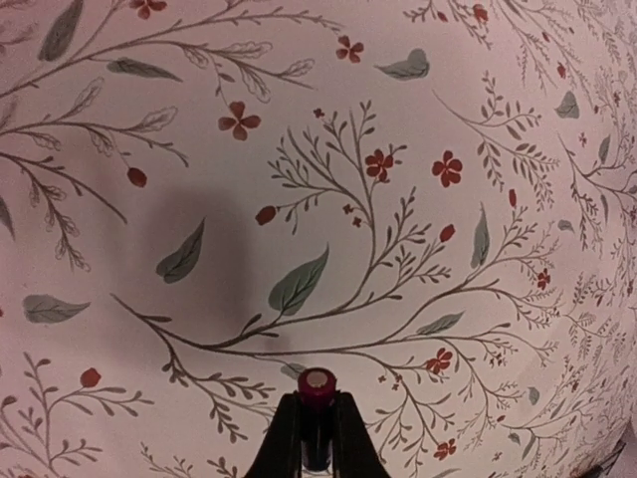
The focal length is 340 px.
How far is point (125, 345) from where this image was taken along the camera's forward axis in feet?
0.374

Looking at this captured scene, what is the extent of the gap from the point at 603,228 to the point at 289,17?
0.261 meters

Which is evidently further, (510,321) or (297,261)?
(510,321)

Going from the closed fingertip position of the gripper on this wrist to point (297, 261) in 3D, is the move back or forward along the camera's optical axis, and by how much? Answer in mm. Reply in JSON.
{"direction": "forward", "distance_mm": 37}

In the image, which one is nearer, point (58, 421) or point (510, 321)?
point (58, 421)

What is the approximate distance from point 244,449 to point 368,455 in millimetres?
100

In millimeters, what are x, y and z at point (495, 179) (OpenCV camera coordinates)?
(91, -28, 155)

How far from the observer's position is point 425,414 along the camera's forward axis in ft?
0.534

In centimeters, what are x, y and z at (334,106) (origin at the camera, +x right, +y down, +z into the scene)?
(0.7, -5.0, 12.6)

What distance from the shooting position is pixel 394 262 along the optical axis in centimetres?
14.3

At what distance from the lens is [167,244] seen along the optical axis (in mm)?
115

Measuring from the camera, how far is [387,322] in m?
0.146

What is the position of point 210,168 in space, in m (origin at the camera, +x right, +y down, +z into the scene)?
(-0.038, -0.023, 0.116)

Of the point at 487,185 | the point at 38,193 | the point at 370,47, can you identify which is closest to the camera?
the point at 38,193

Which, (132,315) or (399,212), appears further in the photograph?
(399,212)

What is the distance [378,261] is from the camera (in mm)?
140

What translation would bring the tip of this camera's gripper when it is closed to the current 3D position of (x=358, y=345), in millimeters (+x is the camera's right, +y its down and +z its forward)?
(19, -4, 51)

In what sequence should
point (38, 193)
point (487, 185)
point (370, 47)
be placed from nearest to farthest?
point (38, 193) < point (370, 47) < point (487, 185)

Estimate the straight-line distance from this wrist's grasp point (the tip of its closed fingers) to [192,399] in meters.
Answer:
0.063

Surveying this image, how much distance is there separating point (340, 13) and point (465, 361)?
0.182 meters

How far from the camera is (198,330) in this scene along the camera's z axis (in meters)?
0.122

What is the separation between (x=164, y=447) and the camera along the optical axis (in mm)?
123

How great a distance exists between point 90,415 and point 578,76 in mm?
348

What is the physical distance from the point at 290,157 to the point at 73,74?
0.092 metres

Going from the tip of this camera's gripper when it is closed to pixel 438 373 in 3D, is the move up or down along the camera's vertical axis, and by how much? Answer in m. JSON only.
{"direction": "down", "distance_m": 0.021}

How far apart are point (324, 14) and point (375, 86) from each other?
0.122 feet

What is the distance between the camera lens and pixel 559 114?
0.550 feet
